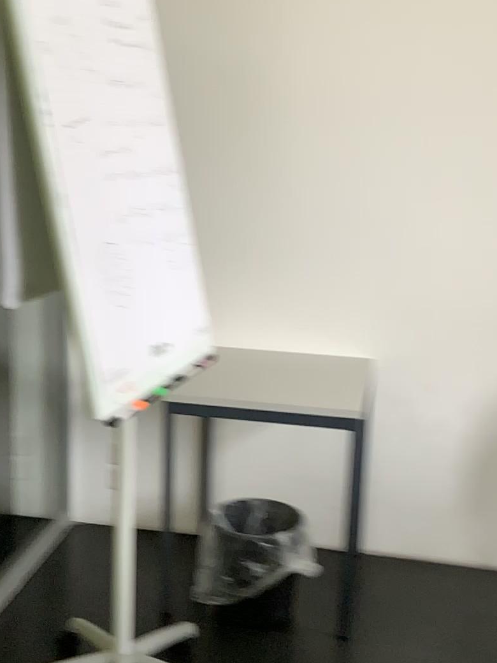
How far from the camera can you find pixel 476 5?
3.20 meters

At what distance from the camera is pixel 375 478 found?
11.8 feet

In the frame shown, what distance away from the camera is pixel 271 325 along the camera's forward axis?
11.7 ft

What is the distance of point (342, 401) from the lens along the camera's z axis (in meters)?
3.04

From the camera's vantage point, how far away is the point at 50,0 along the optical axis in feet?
7.01

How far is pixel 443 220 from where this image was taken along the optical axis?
3.38 meters

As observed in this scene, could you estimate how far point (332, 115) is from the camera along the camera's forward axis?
3362 millimetres

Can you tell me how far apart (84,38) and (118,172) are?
12.6 inches

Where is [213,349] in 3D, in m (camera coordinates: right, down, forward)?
(-0.11, 0.06, 3.25)

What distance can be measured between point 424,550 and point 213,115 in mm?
1693

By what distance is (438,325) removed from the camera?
3.46m

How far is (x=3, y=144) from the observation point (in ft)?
10.9

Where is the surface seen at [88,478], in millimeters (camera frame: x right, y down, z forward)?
(-607, 561, 3877)

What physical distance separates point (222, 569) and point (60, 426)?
100 centimetres

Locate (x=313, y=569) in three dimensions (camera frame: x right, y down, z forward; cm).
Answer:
(23, 83, 356)
